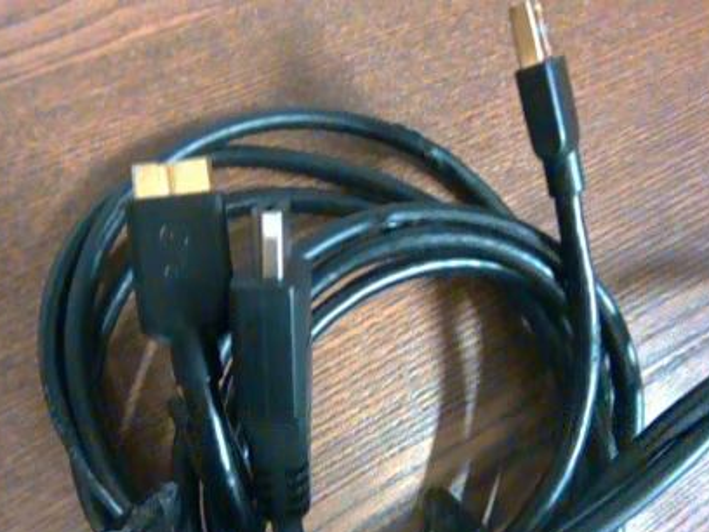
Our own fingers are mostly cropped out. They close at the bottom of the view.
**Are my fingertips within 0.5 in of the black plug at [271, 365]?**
Nope.

